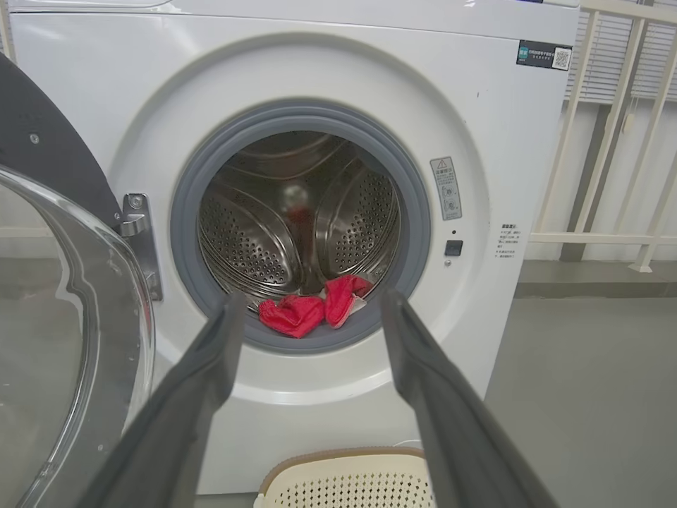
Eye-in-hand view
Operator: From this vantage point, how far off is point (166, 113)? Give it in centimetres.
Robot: Maybe 34.7 cm.
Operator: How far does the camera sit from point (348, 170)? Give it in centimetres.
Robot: Around 68.2 cm.
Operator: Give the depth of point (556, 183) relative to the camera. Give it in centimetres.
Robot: Estimated at 140.6 cm.
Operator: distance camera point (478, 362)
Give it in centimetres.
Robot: I'd estimate 51.9 cm.
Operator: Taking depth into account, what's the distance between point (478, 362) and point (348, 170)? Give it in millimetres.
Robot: About 406 mm.
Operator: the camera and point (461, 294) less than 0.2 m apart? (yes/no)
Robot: no
